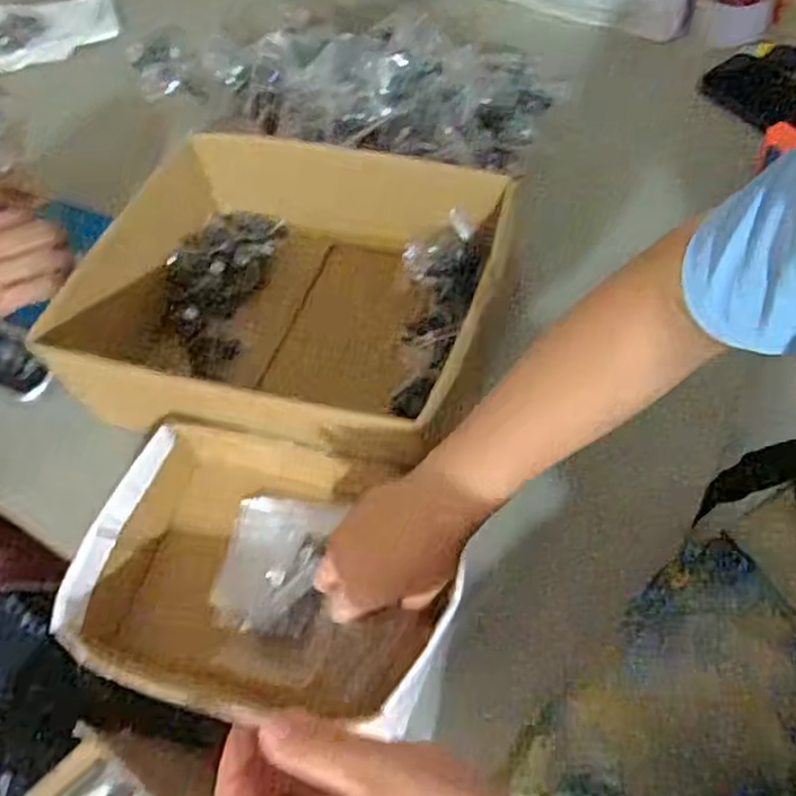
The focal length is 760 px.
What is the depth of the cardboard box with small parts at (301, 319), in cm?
65.4
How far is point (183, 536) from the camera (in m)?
0.515
